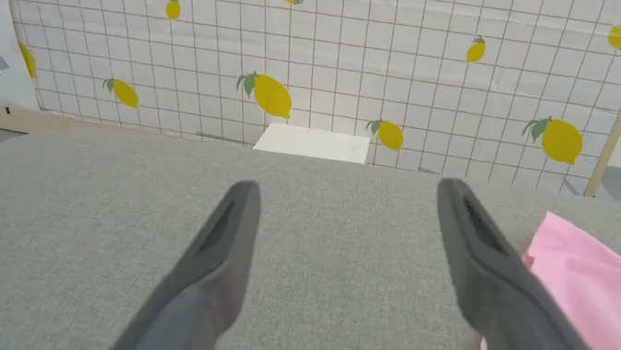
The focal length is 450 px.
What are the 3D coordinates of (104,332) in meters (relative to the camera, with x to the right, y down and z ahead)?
(-0.109, 0.083, 0.247)

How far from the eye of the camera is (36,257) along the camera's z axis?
0.969ft

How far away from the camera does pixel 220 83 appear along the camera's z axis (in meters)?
0.90

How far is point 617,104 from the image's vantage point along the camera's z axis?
751mm

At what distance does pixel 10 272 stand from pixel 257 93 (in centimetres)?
65.0

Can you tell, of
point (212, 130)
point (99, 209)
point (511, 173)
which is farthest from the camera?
point (212, 130)

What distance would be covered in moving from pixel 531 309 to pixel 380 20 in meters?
0.76

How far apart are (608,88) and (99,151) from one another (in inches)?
30.53

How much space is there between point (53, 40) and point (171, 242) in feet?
2.66

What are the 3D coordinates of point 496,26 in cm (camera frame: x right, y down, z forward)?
(30.7, -24.7, 73.3)

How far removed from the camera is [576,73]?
74.0cm

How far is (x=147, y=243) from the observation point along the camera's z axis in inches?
12.01

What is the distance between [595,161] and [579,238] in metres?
0.61

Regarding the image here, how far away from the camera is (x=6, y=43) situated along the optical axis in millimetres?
942

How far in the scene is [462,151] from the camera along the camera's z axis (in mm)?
860

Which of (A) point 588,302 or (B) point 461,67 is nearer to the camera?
(A) point 588,302

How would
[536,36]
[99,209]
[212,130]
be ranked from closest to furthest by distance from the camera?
[99,209], [536,36], [212,130]

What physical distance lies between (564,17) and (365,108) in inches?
14.30

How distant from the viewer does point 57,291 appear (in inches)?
10.66

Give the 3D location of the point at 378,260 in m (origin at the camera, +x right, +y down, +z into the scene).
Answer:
(0.045, 0.056, 0.300)

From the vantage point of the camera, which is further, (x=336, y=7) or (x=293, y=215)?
(x=336, y=7)

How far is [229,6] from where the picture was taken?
0.81 metres

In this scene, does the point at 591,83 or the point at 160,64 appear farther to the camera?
the point at 160,64
